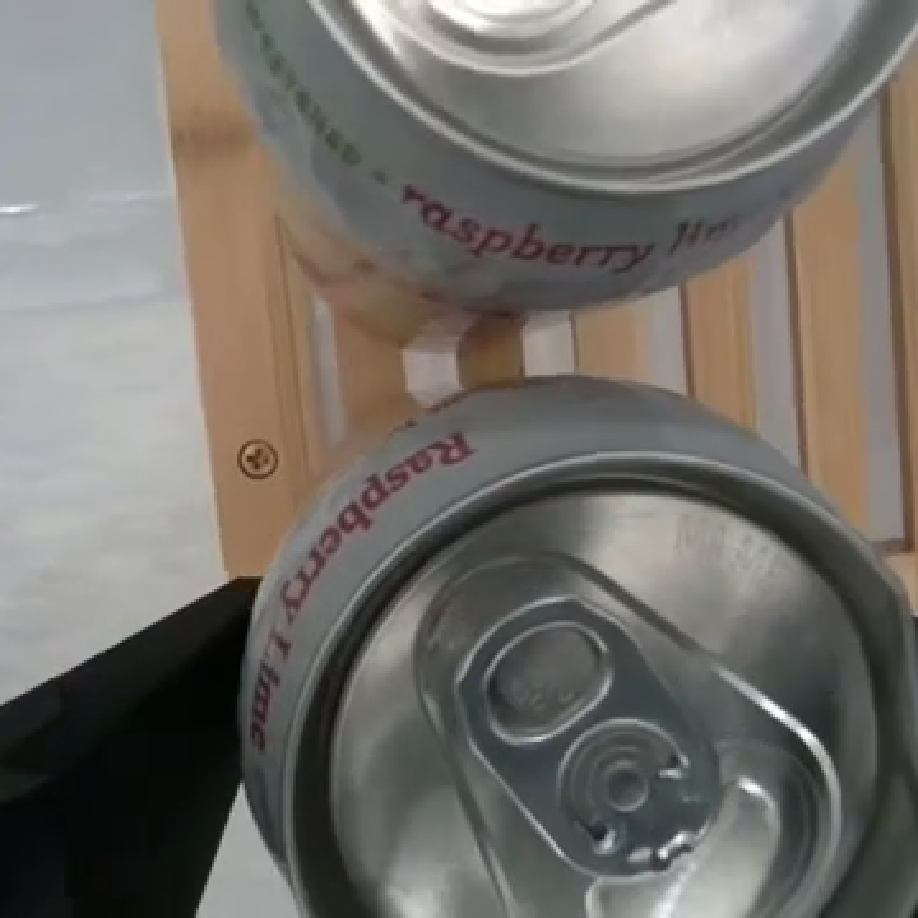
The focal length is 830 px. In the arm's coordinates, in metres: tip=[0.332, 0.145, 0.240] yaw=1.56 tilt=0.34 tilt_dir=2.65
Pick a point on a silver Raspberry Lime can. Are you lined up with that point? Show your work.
Silver Raspberry Lime can: pixel (587, 689)
Where the gripper would land: (517, 611)
Error right in the image ≈ -0.004 m
Error up in the image ≈ 0.003 m
Image right, in the arm's axes = (cos(yaw), sin(yaw)) = (cos(1.56), sin(1.56)) = (0.011, 1.000)
Image up, in the arm's axes = (-sin(yaw), cos(yaw)) = (-1.000, 0.011)
Move = error right · image right + error up · image up = -0.004 · (0.011, 1.000) + 0.003 · (-1.000, 0.011) = (-0.003, -0.004) m
Target = tip + move = (0.332, 0.145) + (-0.003, -0.004) = (0.329, 0.141) m
Distance to move = √((-0.003)² + (-0.004)²) = 0.005 m
Lined up (within 0.02 m)? 0.005 < 0.02, so yes
